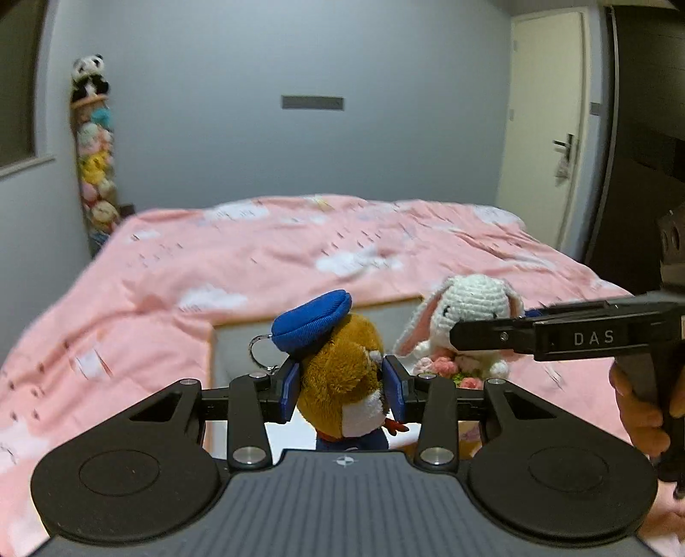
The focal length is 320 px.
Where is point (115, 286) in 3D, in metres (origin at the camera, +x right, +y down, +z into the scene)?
(-0.435, -0.004, 0.493)

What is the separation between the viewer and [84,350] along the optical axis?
38.1 centimetres

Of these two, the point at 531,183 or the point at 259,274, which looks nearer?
the point at 259,274

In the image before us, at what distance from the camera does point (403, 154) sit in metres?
2.047

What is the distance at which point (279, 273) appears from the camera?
66.0 centimetres

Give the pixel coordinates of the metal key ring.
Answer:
[260,352]

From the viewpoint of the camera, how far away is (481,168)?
2.189 m

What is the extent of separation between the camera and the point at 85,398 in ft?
1.032

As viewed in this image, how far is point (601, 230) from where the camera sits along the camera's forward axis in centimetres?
151.6

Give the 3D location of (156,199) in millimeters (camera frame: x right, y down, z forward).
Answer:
(-1227, -582, 1771)

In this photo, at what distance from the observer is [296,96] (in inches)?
67.78

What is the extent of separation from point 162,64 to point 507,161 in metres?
2.487

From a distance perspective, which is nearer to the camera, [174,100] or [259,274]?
[259,274]

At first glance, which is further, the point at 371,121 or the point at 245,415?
the point at 371,121

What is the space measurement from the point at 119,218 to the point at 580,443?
7.385 ft

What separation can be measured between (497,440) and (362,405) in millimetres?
71

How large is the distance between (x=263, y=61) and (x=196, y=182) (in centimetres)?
88.4

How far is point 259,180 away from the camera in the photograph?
6.227 feet
